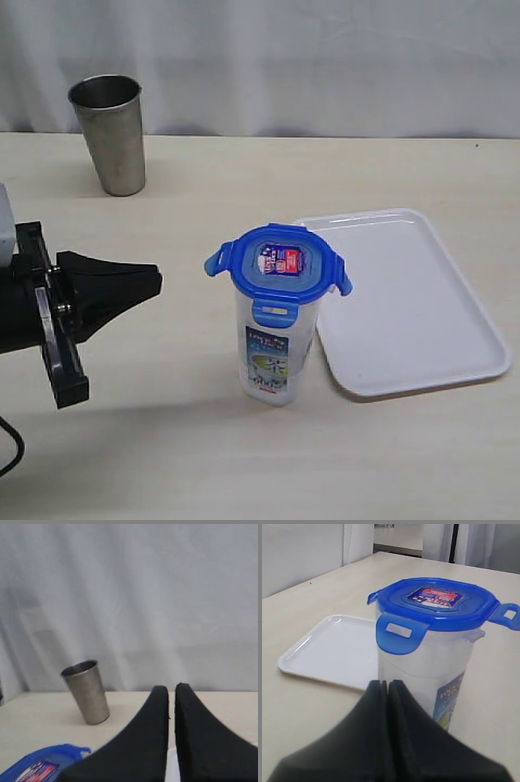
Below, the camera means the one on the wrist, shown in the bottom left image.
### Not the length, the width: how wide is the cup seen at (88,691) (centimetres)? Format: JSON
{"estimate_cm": 7.3}

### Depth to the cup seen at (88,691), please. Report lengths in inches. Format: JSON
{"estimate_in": 25.1}

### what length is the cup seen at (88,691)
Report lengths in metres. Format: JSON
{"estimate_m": 0.163}

